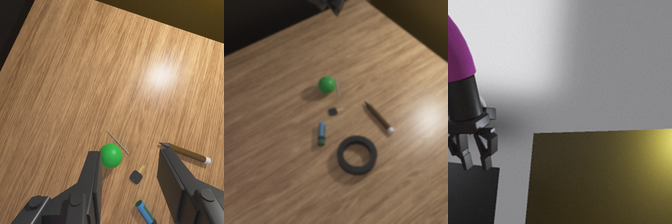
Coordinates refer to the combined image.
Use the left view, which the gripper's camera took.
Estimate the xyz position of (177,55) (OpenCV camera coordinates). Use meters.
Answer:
(0.189, -0.164, 0.412)

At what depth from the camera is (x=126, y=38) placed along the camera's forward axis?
413 mm

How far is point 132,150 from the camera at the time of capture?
14.55 inches

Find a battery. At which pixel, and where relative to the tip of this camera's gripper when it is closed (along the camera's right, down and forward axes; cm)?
(145, 213), offset (6.6, 20.1, 24.1)

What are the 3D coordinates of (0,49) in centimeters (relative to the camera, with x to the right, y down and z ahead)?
(-35.1, -19.7, 45.2)

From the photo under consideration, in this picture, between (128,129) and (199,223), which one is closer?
(199,223)

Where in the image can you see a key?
[137,175]

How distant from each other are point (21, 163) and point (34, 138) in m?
0.07

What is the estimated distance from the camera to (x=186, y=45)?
0.42 meters

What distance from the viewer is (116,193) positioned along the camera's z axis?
1.160 ft

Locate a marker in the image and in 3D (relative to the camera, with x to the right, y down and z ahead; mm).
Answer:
[187,153], at (189, 103, 357)

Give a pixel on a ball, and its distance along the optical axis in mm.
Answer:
[111,156], 311 mm

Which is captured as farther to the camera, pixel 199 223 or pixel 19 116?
pixel 19 116

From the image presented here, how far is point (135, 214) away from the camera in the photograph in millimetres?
348

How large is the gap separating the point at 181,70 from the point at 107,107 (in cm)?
23.7

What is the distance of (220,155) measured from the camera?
37.7 cm

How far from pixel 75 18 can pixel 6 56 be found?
271mm

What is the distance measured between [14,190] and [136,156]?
0.31m

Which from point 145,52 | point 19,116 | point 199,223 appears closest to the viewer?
point 199,223

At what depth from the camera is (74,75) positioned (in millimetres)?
392

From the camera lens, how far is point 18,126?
0.37 meters
